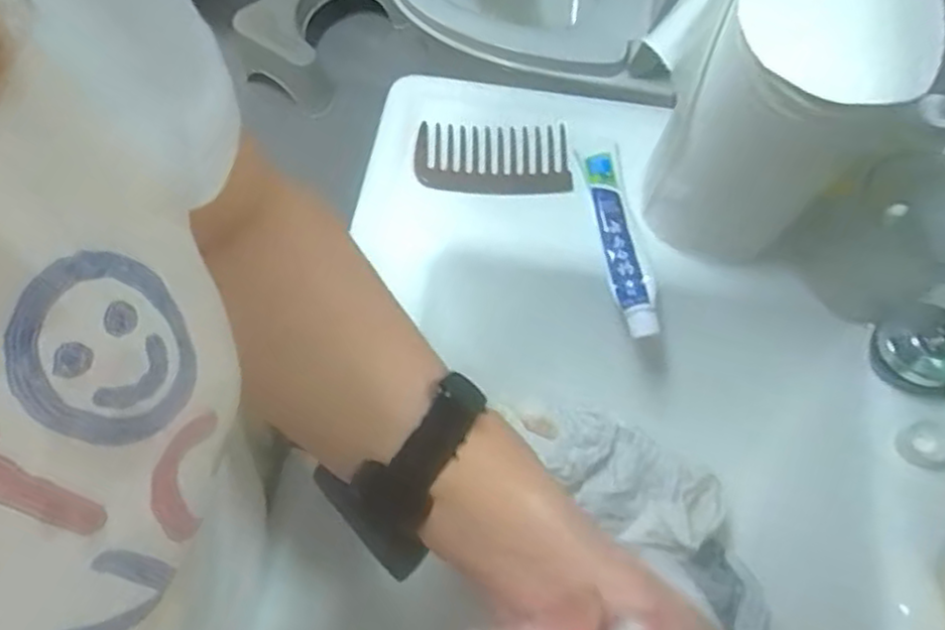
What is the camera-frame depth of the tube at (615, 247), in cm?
51.2
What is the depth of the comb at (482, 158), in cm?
55.0
